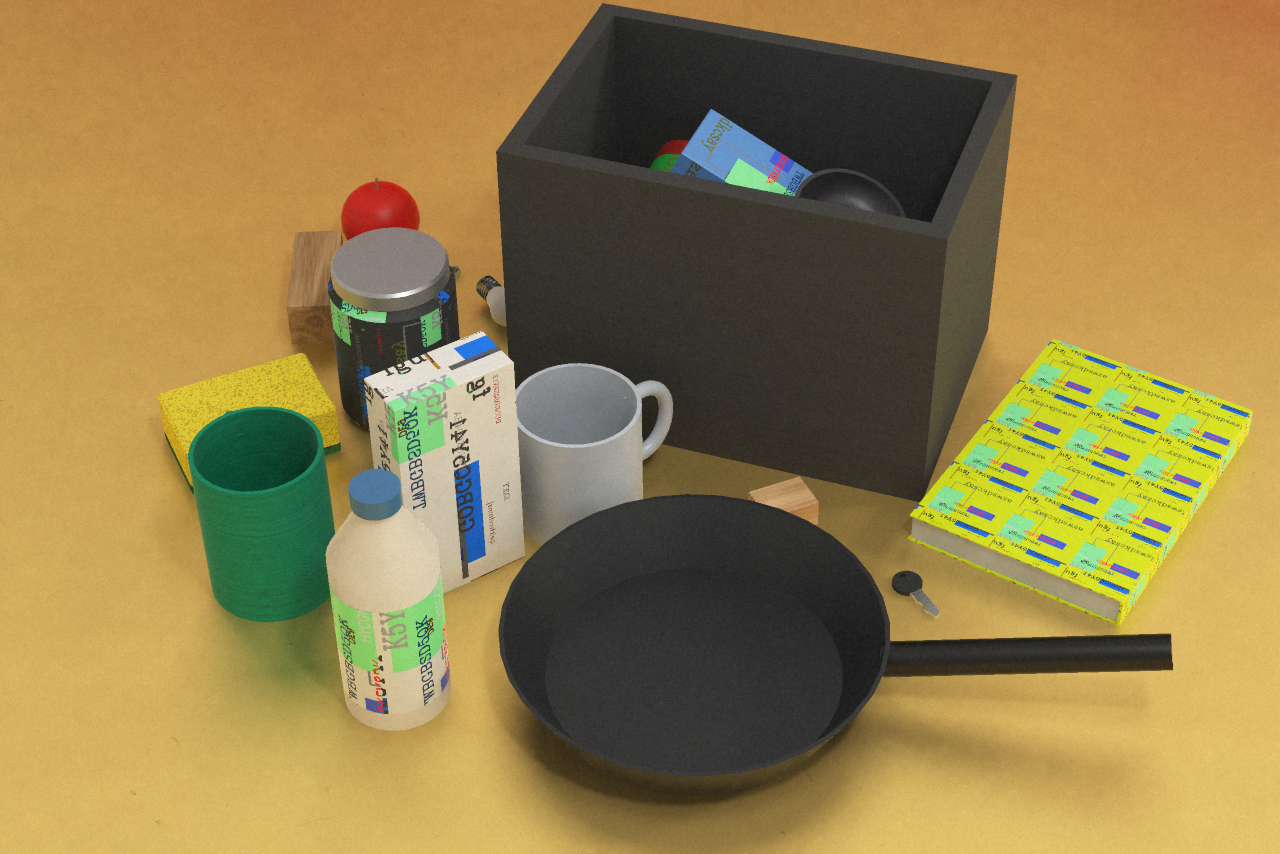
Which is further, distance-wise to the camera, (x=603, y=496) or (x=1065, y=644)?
(x=603, y=496)

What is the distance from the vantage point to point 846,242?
142.0 centimetres

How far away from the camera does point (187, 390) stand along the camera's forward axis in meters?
1.57

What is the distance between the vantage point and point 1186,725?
1.38m

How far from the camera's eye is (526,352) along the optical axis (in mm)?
1573

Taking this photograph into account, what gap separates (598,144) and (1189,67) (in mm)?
609

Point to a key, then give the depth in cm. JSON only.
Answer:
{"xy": [914, 590], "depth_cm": 146.7}

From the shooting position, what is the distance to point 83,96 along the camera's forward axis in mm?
1934

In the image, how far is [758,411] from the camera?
60.40 inches

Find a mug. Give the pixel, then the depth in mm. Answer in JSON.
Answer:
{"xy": [267, 526], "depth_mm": 1402}

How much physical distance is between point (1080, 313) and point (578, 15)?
584 millimetres

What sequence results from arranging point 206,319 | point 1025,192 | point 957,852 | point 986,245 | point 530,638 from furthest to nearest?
point 1025,192 → point 206,319 → point 986,245 → point 530,638 → point 957,852

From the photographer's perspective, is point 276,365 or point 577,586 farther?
point 276,365

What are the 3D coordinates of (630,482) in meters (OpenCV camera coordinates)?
(-0.006, 0.036, 1.484)

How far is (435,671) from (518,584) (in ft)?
0.27

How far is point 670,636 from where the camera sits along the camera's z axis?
1437 millimetres

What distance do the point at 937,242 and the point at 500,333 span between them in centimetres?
40.6

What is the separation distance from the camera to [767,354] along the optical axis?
1500 millimetres

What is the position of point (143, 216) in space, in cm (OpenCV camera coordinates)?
(-39.5, -16.7, 179.8)
